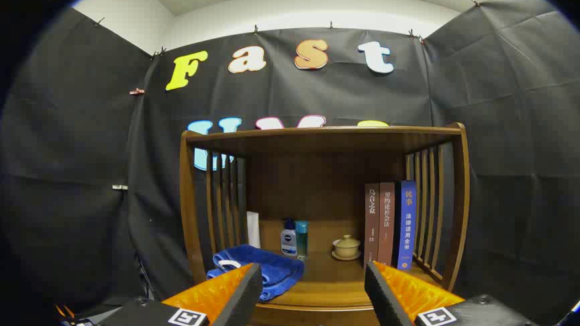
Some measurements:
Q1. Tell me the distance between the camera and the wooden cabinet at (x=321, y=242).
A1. 0.68 metres

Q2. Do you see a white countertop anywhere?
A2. no

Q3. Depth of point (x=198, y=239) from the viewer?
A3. 0.41 metres

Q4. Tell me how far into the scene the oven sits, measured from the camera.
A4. not in this picture

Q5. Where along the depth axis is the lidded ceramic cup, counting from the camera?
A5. 0.56 metres

